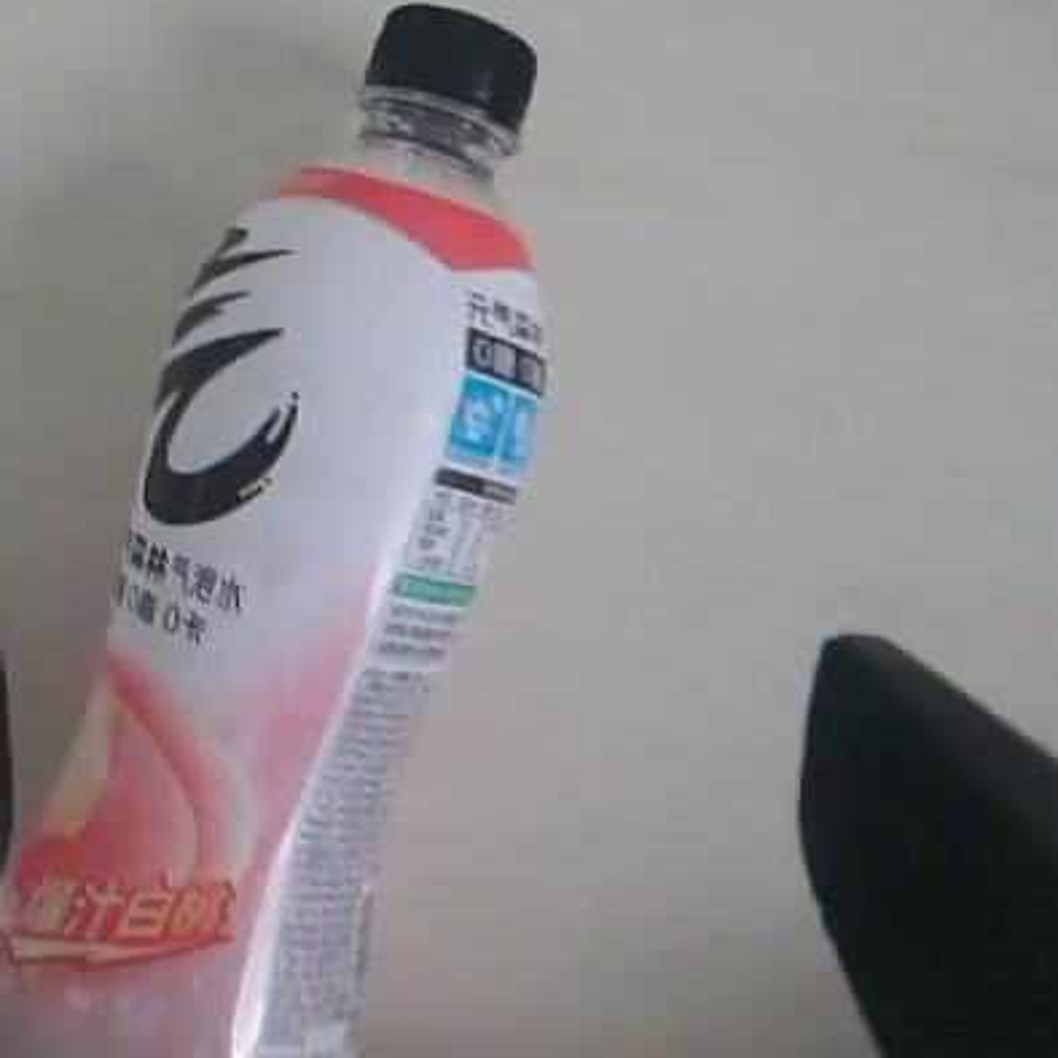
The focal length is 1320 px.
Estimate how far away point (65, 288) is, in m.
0.271
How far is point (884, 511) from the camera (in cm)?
27.7
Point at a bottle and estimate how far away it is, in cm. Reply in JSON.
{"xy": [350, 388], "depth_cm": 20.8}
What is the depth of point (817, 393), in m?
0.278
